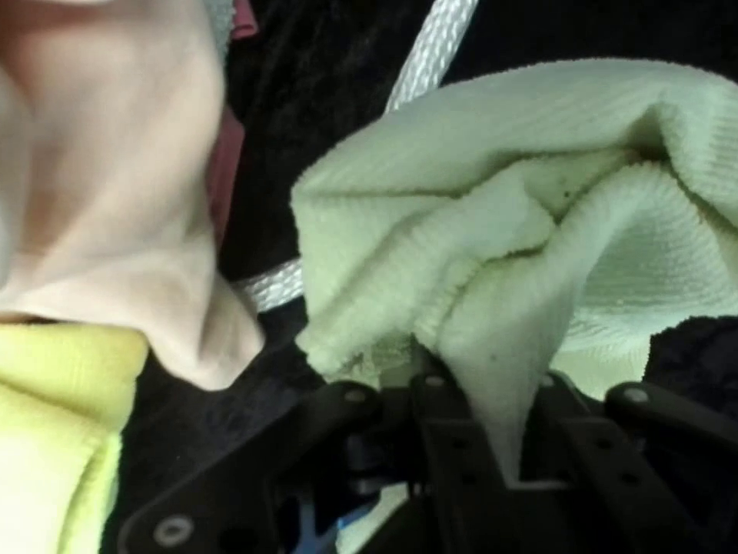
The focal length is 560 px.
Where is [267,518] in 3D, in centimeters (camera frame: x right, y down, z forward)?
(-1.6, 3.8, 8.9)

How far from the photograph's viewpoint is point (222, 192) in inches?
7.68

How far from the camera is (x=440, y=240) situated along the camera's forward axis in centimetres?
11.9

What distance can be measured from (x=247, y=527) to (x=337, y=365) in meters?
0.06

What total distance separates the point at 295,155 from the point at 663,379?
18.0 cm

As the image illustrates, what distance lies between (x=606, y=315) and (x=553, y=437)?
0.04 m

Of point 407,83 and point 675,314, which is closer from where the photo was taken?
point 675,314

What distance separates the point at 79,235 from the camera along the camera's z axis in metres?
0.12

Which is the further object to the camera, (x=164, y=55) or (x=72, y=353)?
(x=72, y=353)

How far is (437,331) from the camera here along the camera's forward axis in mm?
128

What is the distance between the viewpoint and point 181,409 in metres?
0.23

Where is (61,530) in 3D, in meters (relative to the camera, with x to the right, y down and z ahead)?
(-0.094, 0.077, 0.169)

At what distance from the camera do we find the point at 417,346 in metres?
0.14

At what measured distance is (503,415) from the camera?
123 mm

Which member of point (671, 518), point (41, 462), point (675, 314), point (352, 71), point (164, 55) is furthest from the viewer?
point (352, 71)

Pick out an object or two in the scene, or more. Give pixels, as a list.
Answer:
- ribbed light green cloth (467, 184)

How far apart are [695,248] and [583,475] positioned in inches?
2.31

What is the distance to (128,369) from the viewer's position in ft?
0.60
